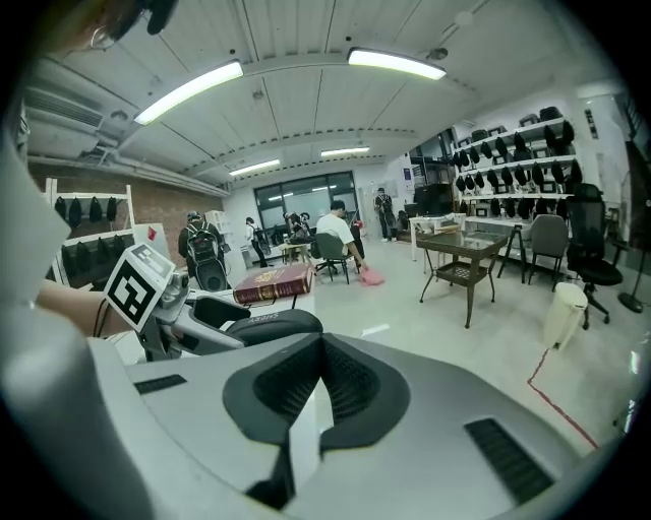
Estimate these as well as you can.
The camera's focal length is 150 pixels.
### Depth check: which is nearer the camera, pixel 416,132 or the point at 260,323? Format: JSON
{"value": "point at 260,323"}

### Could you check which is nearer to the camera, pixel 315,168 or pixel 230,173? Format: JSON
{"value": "pixel 230,173"}

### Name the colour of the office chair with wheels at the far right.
Black

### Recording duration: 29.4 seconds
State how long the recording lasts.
The recording lasts 29.4 seconds.

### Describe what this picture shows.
A wide-angle view over a grey gripper shows a bright workshop-like room with tables, chairs, shelves of black items and several people.

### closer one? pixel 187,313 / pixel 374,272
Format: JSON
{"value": "pixel 187,313"}

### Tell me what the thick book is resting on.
The thick book is on a white surface.

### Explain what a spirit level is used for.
A spirit level is used to check whether a surface is perfectly horizontal or vertical.

